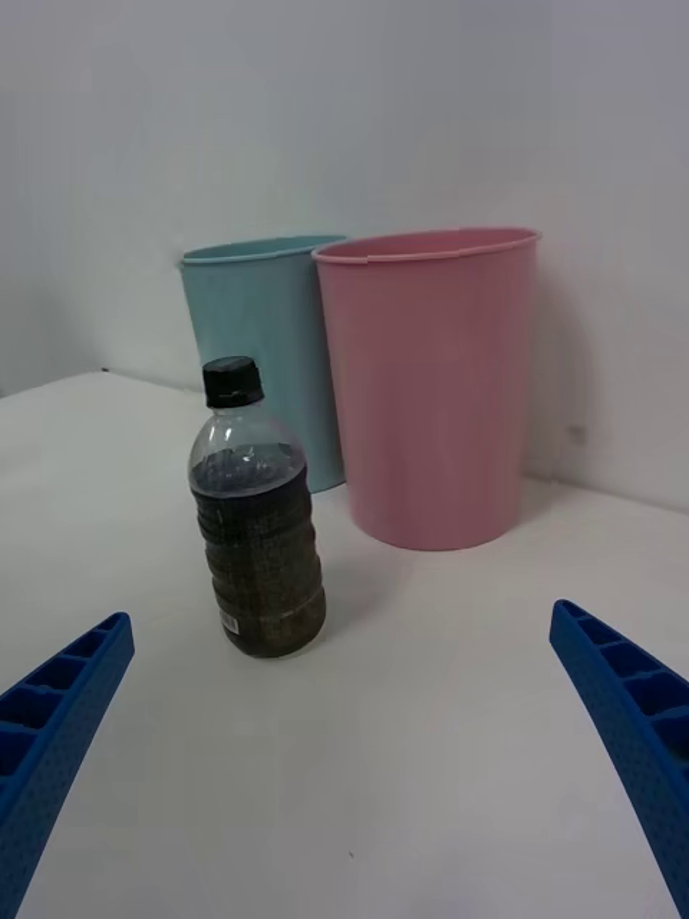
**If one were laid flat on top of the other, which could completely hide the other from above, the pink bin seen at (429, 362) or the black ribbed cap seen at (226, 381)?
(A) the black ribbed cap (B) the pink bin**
(B)

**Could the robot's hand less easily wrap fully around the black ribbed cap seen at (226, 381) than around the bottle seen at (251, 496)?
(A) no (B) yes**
(A)

